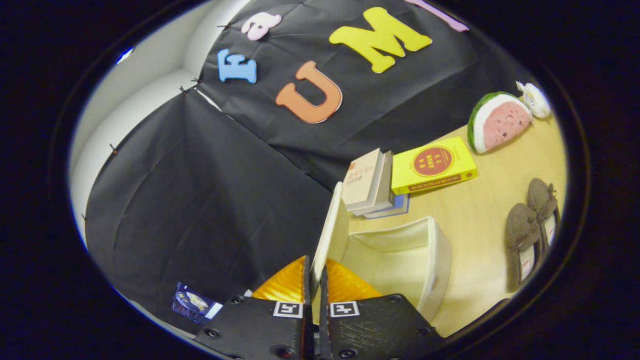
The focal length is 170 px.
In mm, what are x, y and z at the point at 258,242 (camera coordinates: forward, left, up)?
(868, 360, -418)

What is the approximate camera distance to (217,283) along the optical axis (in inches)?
25.65

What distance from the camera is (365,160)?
684 mm

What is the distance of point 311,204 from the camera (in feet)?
3.380

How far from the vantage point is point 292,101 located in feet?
2.645

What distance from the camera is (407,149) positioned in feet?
2.427

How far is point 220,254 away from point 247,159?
68.1 centimetres

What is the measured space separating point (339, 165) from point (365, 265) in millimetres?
722

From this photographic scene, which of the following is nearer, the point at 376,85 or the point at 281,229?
the point at 376,85

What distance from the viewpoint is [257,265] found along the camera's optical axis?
2.706 feet

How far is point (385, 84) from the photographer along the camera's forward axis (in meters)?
0.557

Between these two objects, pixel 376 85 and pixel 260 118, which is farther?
pixel 260 118

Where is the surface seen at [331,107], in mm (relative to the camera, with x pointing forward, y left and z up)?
(754, -57, 406)

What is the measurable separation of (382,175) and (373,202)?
0.126 metres

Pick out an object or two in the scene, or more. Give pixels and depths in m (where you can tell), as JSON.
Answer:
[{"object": "pale wooden tabletop", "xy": [476, 210]}, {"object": "yellow book", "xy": [432, 166], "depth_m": 0.421}, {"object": "watermelon-slice plush", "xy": [497, 122]}, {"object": "cream rectangular fabric-sided storage box", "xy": [434, 252], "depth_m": 0.178}]

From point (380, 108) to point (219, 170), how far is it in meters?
0.959

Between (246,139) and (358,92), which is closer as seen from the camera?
(358,92)

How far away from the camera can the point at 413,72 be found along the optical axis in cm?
45.5
